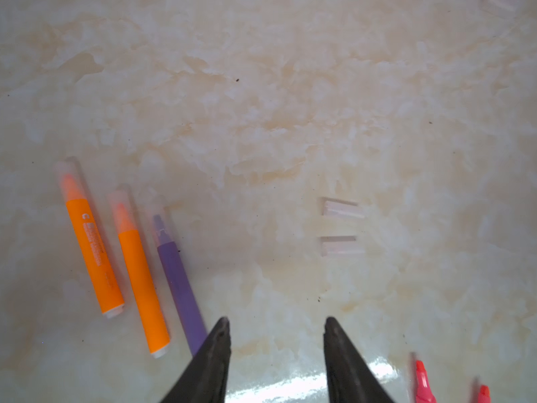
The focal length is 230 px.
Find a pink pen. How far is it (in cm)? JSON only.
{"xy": [423, 382], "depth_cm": 19.0}
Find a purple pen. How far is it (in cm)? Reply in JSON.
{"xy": [193, 325], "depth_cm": 18.3}
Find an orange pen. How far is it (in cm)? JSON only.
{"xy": [90, 241], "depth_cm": 18.7}
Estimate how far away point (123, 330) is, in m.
0.188
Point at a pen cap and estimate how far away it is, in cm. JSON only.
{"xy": [65, 170], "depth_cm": 20.8}
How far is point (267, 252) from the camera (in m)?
0.210
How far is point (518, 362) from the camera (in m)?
0.208
